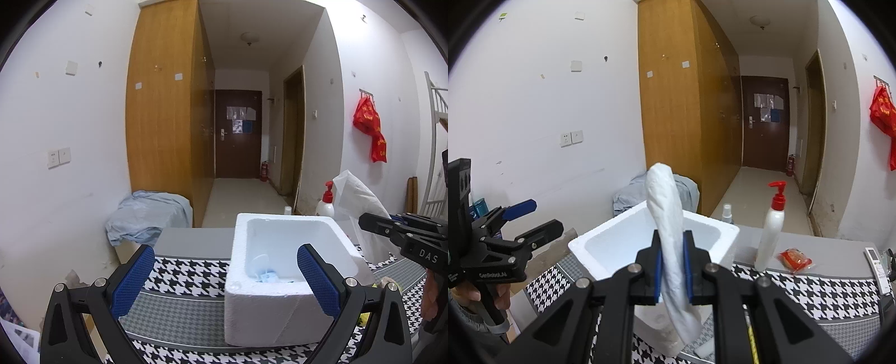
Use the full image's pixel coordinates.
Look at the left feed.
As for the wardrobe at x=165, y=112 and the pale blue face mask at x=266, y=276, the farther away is the wardrobe.
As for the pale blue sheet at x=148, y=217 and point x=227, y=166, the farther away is point x=227, y=166.
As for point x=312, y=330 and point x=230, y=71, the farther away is point x=230, y=71.
